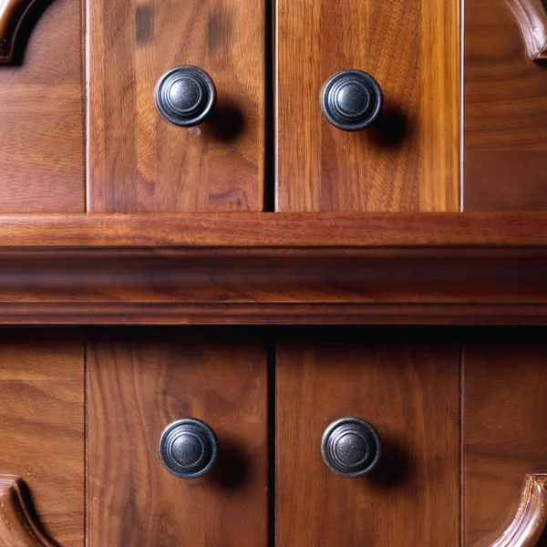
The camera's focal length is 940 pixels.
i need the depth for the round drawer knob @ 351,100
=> Close to 482mm.
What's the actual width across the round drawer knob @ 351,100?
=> My estimate is 32mm.
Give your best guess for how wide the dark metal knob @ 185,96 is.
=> Approximately 31mm.
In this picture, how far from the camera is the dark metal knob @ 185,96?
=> Close to 482mm.
